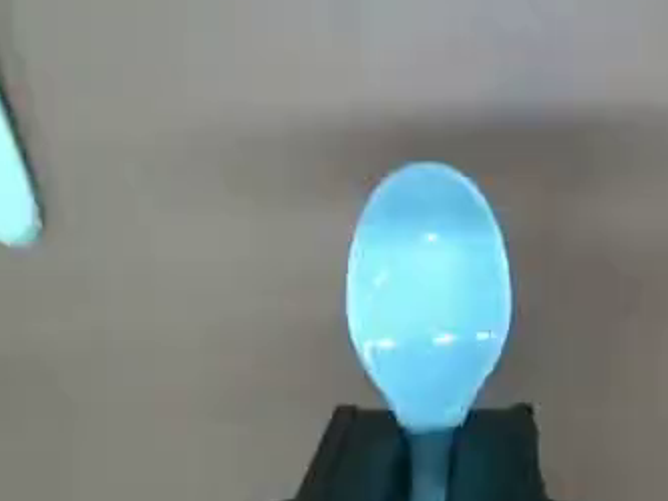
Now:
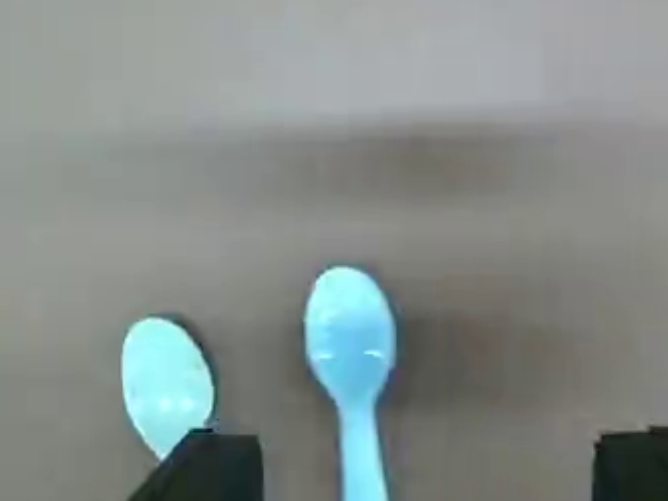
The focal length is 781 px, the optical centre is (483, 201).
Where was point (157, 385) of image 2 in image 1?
out of view
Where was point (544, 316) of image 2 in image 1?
out of view
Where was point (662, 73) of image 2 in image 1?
out of view
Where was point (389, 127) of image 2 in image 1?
out of view
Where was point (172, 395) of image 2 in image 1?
out of view
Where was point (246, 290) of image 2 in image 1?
out of view
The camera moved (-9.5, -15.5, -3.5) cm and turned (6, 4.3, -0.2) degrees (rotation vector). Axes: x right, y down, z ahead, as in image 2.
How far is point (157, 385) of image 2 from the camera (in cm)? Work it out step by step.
Match in image 1: out of view, so can't triangulate
Estimated depth ≈ 29.6 cm
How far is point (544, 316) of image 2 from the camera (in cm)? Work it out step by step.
Match in image 1: out of view, so can't triangulate
Estimated depth ≈ 31.0 cm
